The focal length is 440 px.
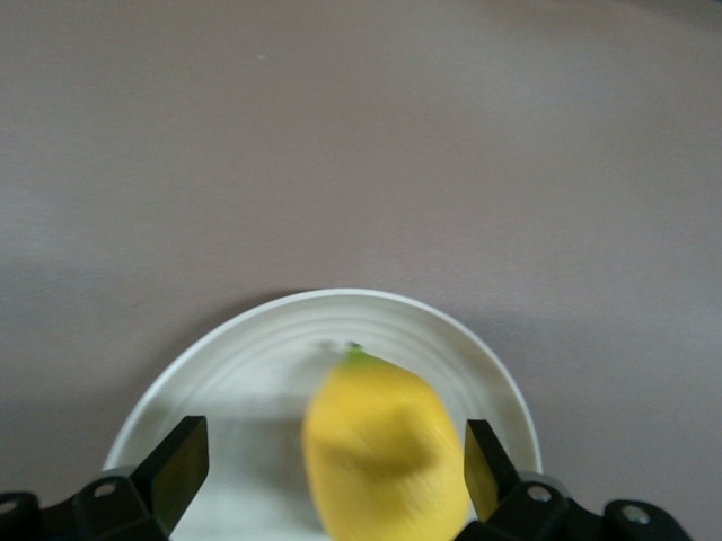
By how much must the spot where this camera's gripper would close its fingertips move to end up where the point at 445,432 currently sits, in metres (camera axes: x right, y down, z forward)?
(0.041, -0.003, 0.001)

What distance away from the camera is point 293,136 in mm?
214

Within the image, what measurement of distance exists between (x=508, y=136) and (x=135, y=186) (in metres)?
0.197

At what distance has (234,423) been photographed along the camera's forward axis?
189 mm

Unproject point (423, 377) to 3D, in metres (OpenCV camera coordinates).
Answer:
(0.028, 0.049, 0.211)

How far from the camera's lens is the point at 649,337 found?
0.272 m

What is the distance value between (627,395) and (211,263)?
0.253 metres

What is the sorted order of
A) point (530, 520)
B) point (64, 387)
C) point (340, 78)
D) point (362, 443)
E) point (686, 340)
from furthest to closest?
point (686, 340)
point (340, 78)
point (64, 387)
point (362, 443)
point (530, 520)

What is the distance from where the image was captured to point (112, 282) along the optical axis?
188 mm

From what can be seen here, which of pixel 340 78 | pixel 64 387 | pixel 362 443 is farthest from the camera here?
pixel 340 78

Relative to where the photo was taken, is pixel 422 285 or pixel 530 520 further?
pixel 422 285

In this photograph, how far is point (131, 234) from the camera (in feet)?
0.627

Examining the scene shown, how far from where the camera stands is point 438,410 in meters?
0.171

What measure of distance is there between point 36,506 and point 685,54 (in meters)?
0.410

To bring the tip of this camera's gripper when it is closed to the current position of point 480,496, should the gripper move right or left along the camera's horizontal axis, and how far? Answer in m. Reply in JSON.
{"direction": "right", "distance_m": 0.045}

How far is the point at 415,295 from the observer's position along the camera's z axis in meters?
0.227

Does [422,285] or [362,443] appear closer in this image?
[362,443]

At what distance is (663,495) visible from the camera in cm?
26.8

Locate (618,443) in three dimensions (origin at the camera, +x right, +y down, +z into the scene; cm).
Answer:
(15.3, 10.1, 26.1)

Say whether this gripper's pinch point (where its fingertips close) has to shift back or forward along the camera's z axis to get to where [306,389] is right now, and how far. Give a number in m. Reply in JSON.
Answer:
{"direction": "forward", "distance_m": 0.035}

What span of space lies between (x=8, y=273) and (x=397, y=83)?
20.0cm

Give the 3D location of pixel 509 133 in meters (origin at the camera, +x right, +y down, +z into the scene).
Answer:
(0.083, -0.082, 0.250)

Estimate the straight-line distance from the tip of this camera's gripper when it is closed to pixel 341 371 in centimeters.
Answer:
2.6

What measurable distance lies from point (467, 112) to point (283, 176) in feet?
0.362

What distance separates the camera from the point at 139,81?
7.70 inches

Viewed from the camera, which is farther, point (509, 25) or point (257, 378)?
point (509, 25)

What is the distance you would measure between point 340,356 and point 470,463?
0.261 ft
